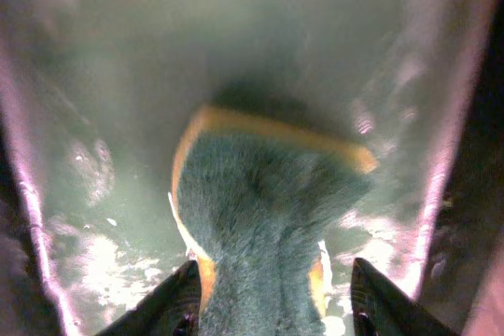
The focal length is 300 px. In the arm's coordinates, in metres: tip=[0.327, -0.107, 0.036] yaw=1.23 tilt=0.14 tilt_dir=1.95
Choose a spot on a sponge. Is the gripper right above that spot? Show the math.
Sponge: pixel (259, 186)
Going straight down, the gripper lands at: (271, 247)
Offset right in the image ≈ -0.003 m
Offset up in the image ≈ 0.021 m
Image right, in the arm's axes = (cos(yaw), sin(yaw)) = (cos(1.23), sin(1.23)) = (0.334, 0.942)
Image up, in the arm's axes = (-sin(yaw), cos(yaw)) = (-0.942, 0.334)
Move = offset right * image right + offset up * image up = -0.003 * (0.334, 0.942) + 0.021 * (-0.942, 0.334) = (-0.021, 0.004) m
Goal = tip + move = (0.327, -0.107) + (-0.021, 0.004) = (0.306, -0.103) m
Length of the move = sqrt((-0.021)^2 + 0.004^2) = 0.021 m
Lined up (within 0.02 m)? 0.021 >= 0.02, so no
